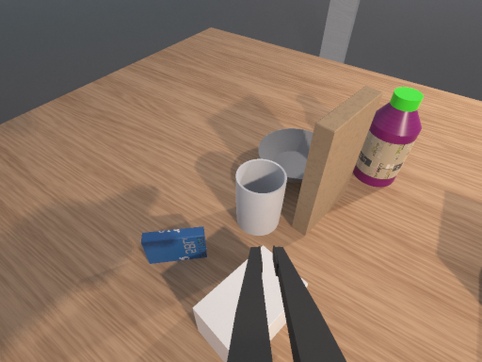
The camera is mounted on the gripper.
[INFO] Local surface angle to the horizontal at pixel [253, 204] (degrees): 90
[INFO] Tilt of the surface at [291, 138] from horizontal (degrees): 53
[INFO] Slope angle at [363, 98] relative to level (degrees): 0
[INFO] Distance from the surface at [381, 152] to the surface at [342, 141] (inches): 4.8
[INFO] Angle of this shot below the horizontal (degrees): 46
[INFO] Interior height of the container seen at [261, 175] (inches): 2.5
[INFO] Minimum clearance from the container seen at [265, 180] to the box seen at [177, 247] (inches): 1.8
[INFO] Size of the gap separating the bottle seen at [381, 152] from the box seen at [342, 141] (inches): 1.5
